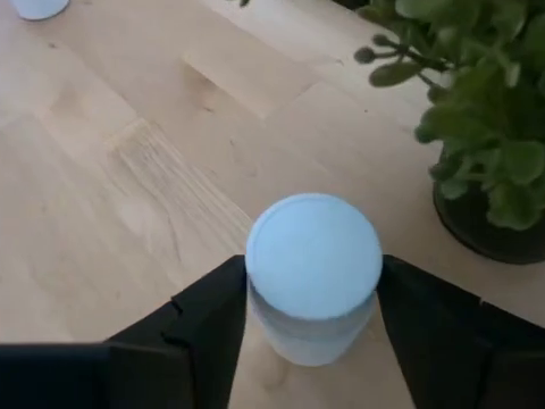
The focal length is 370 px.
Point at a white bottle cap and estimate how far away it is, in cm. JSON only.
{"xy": [312, 245], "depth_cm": 9.7}
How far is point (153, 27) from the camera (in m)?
0.262
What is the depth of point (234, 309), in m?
0.085
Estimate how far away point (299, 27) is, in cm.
25.5
